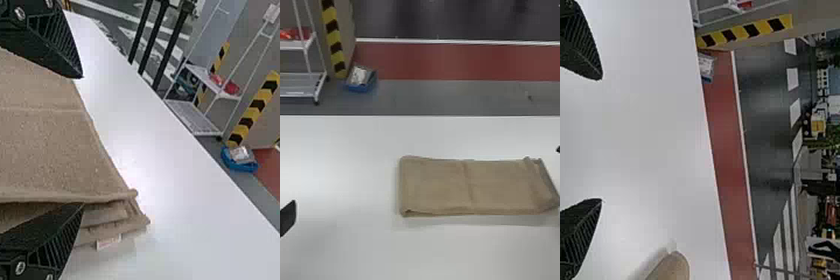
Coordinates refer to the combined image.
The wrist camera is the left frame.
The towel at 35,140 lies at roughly 33.7 cm from the camera.
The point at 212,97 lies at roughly 249.4 cm from the camera.
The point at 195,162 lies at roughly 44.8 cm from the camera.
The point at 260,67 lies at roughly 201.9 cm from the camera.
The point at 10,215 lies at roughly 24.9 cm from the camera.
